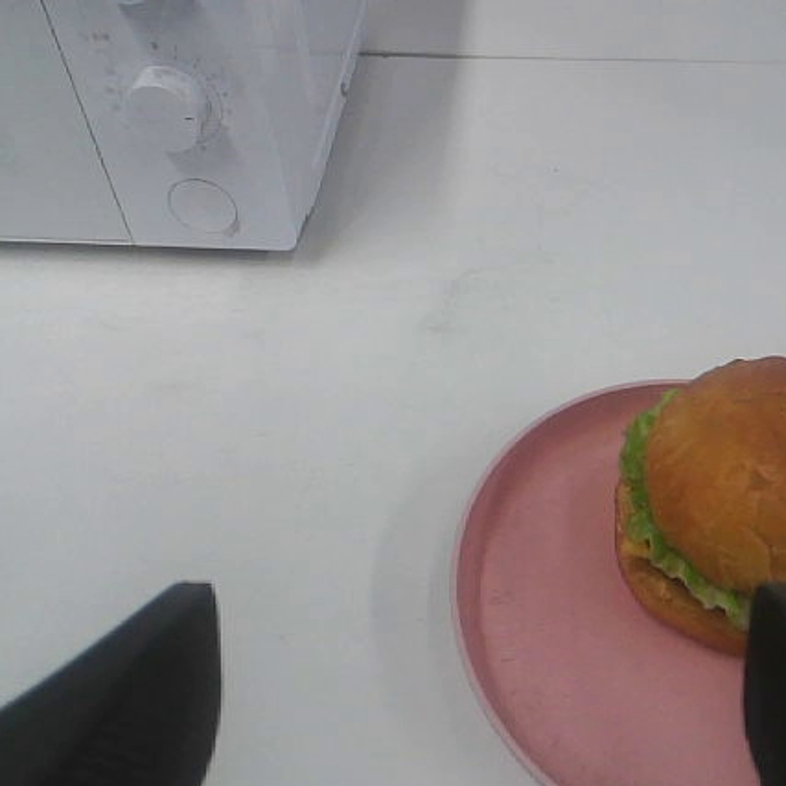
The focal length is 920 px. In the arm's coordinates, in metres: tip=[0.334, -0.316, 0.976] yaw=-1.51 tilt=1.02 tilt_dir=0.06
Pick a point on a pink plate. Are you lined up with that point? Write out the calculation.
Pink plate: at (542, 610)
Where the gripper would land if it went straight down: below the image
Offset right in the image ≈ 0.028 m
Offset up in the image ≈ 0.119 m
Image right, in the arm's axes = (cos(yaw), sin(yaw)) = (cos(-1.51), sin(-1.51)) = (0.061, -0.998)
Image up, in the arm's axes = (-sin(yaw), cos(yaw)) = (0.998, 0.061)
Move = offset right × image right + offset up × image up = 0.028 × (0.061, -0.998) + 0.119 × (0.998, 0.061) = (0.120, -0.021) m
Goal = tip + move = (0.334, -0.316) + (0.120, -0.021) = (0.454, -0.337) m
Length of the move = √(0.120² + (-0.021)²) = 0.122 m
Lined up (within 0.02 m)? 0.122 ≥ 0.02, so no
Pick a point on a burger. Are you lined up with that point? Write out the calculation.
Burger: at (781, 483)
Where the gripper would land if it went straight down: below the image
Offset right in the image ≈ 0.106 m
Offset up in the image ≈ 0.124 m
Image right, in the arm's axes = (cos(yaw), sin(yaw)) = (cos(-1.51), sin(-1.51)) = (0.061, -0.998)
Image up, in the arm's axes = (-sin(yaw), cos(yaw)) = (0.998, 0.061)
Move = offset right × image right + offset up × image up = 0.106 × (0.061, -0.998) + 0.124 × (0.998, 0.061) = (0.130, -0.098) m
Goal = tip + move = (0.334, -0.316) + (0.130, -0.098) = (0.464, -0.414) m
Length of the move = √(0.130² + (-0.098)²) = 0.163 m
Lined up (within 0.02 m)? 0.163 ≥ 0.02, so no
